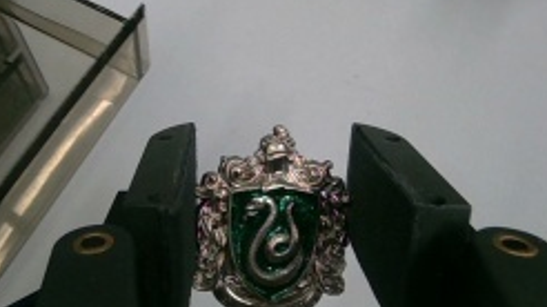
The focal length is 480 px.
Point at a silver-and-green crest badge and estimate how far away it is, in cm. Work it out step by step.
Location: (272, 196)
Opposite edges: (198, 220), (342, 224)
Size in the image = √((342 - 198)² + (224 - 220)²) = 144 px
True size ≈ 2.7 cm
Depth = focal length · true size / size in the image = 480 · 2.7 / 144 = 9.0 cm
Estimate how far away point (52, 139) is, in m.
0.115
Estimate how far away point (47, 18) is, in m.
0.150
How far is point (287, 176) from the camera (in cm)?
8.8
